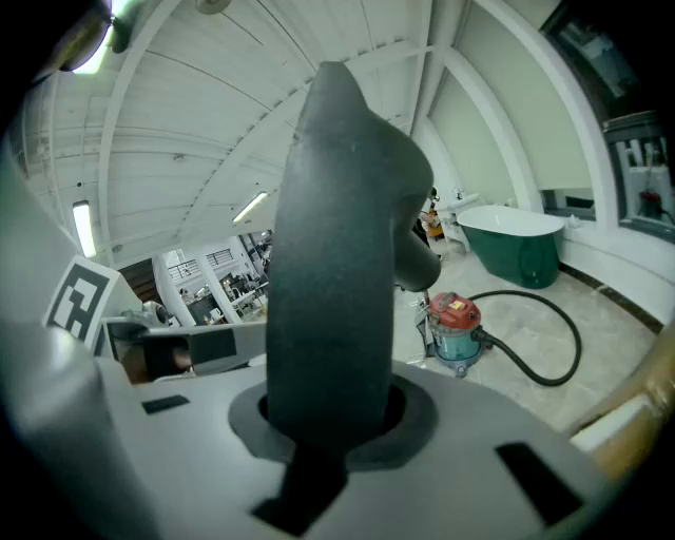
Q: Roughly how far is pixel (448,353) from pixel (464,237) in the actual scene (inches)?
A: 83.1 inches.
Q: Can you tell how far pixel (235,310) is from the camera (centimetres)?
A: 383.7 centimetres.
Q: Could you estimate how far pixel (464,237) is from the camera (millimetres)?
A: 2064 millimetres.
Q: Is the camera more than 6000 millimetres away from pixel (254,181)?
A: Nope.
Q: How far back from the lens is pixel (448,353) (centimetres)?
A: 75.8 centimetres.
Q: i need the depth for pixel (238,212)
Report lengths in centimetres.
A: 321.8 centimetres.
